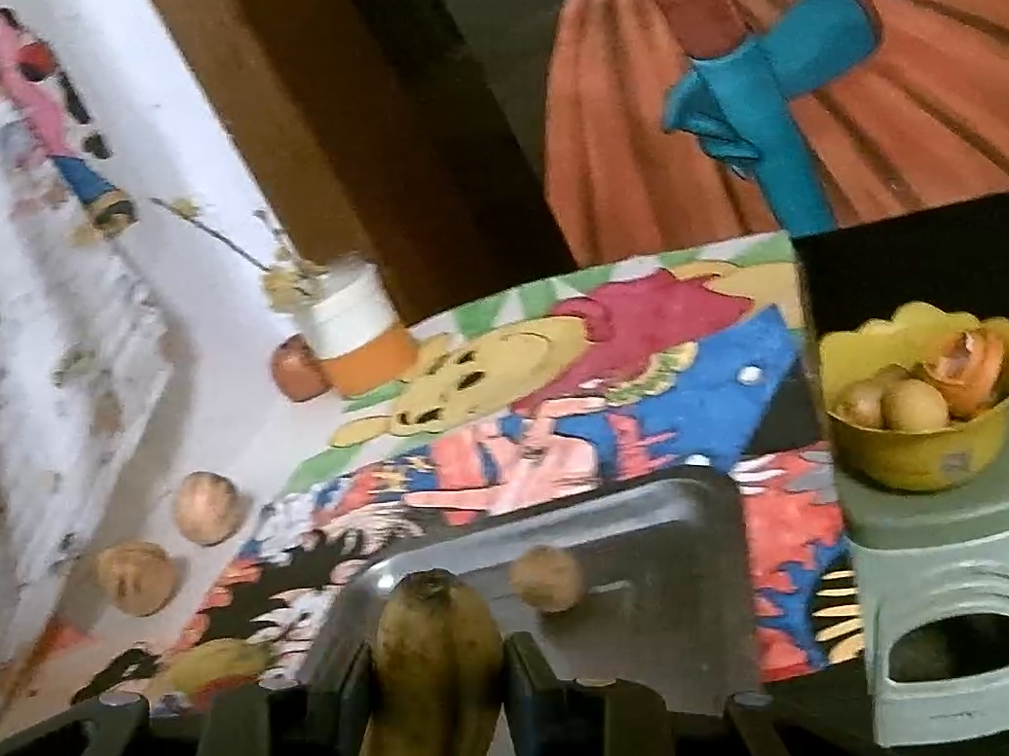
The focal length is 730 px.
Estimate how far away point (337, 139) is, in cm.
62.6
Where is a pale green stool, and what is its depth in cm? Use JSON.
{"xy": [977, 547], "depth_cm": 51.2}
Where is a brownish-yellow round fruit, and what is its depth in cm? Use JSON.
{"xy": [544, 578], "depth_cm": 28.5}
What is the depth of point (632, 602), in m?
0.276
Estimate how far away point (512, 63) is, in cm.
68.1
